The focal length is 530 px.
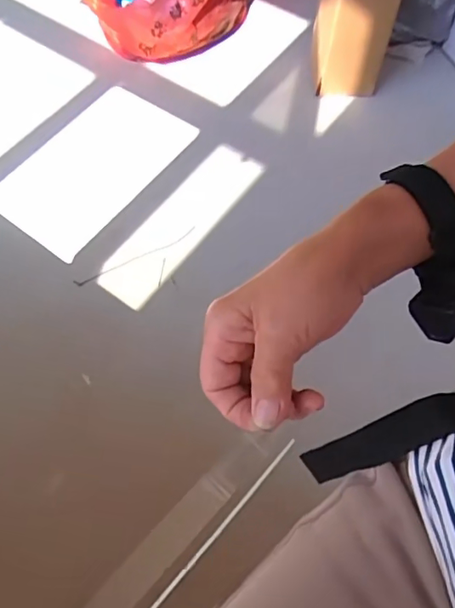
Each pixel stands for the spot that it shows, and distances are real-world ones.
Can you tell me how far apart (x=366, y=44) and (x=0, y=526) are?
1.261 m

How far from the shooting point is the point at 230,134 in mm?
1280

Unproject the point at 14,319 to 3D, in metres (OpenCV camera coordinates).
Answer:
(-0.430, 0.031, 1.071)

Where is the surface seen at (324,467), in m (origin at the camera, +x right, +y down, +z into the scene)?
(0.088, 0.148, 0.489)

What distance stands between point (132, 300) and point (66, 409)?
9.63 inches

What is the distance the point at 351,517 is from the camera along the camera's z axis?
0.411m

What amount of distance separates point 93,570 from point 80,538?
0.061 meters

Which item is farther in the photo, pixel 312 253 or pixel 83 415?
pixel 83 415

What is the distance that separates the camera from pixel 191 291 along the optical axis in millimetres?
1100

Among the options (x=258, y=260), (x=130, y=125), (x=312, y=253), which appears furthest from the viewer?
(x=130, y=125)

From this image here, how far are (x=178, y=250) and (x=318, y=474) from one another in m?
0.692

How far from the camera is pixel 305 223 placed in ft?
3.914

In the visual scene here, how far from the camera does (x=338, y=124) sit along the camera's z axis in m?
1.252

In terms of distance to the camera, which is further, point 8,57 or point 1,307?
point 8,57

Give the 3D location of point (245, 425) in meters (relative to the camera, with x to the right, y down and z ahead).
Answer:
(0.011, 0.072, 0.319)

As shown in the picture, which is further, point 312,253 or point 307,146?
point 307,146

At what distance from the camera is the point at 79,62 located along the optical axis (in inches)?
55.86

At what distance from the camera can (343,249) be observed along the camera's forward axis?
0.988 feet

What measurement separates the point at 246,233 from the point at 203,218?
9.6cm

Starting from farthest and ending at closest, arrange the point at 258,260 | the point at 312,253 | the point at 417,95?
the point at 417,95 > the point at 258,260 > the point at 312,253

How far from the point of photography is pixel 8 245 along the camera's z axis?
43.88 inches

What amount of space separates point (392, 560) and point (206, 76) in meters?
1.328

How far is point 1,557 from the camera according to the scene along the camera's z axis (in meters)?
0.925
